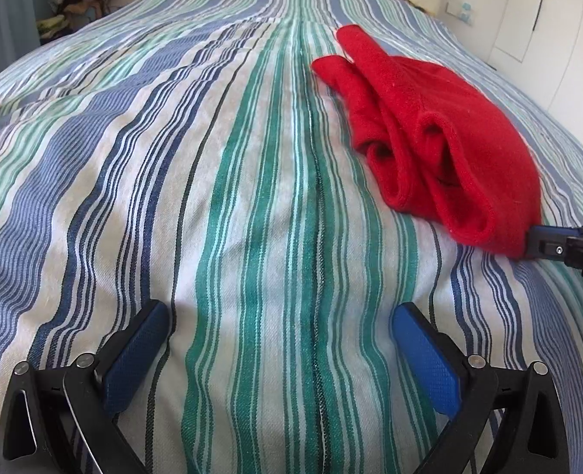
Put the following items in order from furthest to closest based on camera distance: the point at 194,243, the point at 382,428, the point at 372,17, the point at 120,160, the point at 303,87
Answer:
the point at 372,17 → the point at 303,87 → the point at 120,160 → the point at 194,243 → the point at 382,428

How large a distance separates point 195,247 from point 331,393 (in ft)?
0.24

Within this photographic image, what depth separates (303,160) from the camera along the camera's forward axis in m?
0.14

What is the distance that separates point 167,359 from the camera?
79mm

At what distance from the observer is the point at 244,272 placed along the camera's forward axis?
0.315 feet

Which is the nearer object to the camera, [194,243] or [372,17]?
[194,243]

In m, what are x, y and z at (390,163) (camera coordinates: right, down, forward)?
(0.054, -0.040, 0.136)

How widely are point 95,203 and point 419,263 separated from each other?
0.509 feet

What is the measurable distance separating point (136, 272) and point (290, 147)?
10.1 centimetres

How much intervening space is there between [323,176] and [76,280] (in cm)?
12.4

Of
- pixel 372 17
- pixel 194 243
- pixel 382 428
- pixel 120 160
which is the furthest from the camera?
pixel 372 17

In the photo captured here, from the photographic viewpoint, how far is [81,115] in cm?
14.8

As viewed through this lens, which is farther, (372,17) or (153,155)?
(372,17)

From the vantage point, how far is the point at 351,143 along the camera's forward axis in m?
0.15

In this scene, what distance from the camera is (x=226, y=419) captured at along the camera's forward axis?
6.7cm

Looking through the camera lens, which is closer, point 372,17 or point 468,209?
point 468,209

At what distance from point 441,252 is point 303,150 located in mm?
90

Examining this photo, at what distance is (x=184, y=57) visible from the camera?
0.23m

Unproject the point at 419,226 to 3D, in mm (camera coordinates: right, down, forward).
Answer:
(63, -5, 121)

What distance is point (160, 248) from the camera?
0.317 ft

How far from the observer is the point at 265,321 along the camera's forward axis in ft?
0.28

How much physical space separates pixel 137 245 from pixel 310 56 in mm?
287

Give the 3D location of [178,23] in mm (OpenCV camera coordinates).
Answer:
(-230, -442, 383)
